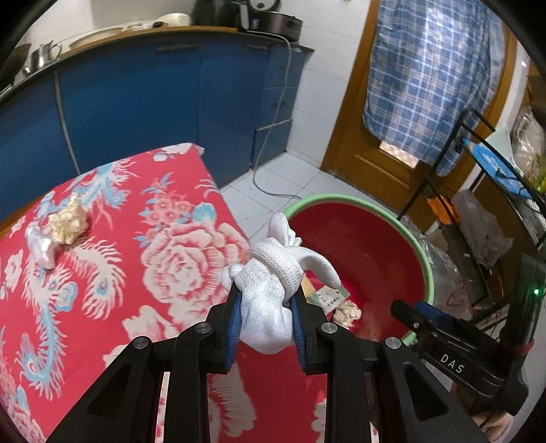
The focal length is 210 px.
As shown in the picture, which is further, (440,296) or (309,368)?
(440,296)

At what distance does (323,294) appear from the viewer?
45.0 centimetres

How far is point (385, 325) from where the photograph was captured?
0.297m

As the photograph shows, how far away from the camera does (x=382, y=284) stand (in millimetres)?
357

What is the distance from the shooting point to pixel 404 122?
859mm

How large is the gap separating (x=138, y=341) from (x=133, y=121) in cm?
64.9

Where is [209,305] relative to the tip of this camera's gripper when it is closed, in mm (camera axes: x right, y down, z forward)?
(-50, 28, 39)

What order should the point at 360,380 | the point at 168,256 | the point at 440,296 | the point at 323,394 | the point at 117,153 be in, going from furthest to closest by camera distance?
the point at 117,153
the point at 440,296
the point at 168,256
the point at 323,394
the point at 360,380

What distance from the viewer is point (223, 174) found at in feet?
3.386

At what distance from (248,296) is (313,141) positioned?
1396mm

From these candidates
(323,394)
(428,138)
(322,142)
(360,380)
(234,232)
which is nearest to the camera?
(360,380)

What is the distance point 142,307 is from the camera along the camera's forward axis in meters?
0.155

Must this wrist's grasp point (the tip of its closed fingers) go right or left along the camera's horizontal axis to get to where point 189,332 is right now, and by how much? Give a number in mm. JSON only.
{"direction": "left", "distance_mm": 31}

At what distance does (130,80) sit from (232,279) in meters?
0.622

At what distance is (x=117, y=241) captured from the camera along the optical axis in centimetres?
19.2

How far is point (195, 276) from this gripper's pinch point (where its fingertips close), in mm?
87

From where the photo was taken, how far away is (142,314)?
0.151m

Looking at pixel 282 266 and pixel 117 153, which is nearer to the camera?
pixel 282 266

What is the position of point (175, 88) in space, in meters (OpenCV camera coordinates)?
(-0.296, -0.465, 0.510)

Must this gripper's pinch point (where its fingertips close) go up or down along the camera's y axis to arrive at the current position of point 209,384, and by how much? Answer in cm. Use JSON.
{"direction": "down", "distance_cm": 8.1}

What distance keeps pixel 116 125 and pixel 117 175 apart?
332mm

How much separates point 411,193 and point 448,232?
34.01 inches

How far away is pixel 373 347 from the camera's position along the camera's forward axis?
6.9 cm

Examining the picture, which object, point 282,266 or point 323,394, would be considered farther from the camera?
point 323,394

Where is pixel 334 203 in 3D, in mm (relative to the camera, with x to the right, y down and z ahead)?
(103, -47, 318)

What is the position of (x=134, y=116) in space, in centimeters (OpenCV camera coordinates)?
(-39.3, -34.5, 45.8)

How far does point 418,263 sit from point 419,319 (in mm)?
166
